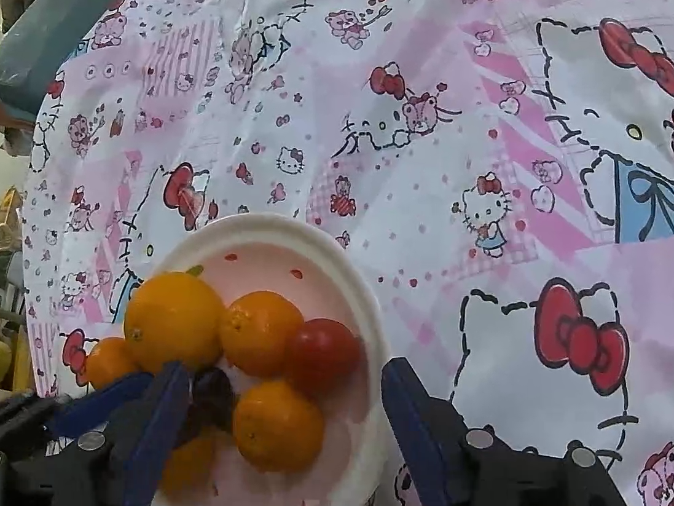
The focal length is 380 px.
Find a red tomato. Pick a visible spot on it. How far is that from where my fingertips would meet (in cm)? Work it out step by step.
Where the fingertips would meet: at (288, 375), depth ≈ 12.9 cm
Red tomato: at (322, 350), depth ≈ 15.3 cm
Ahead = object depth - fingertip depth = 15.3 - 12.9 = 2.4 cm
Right of the fingertips ≈ 1.4 cm
Down from the fingertips ≈ -0.4 cm
Straight-line distance = √(ahead² + right² + down²) = √(2.4² + 1.4² + (-0.4)²) = 2.8 cm
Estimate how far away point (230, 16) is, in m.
0.315
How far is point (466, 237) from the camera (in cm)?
15.1
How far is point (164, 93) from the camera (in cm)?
33.5
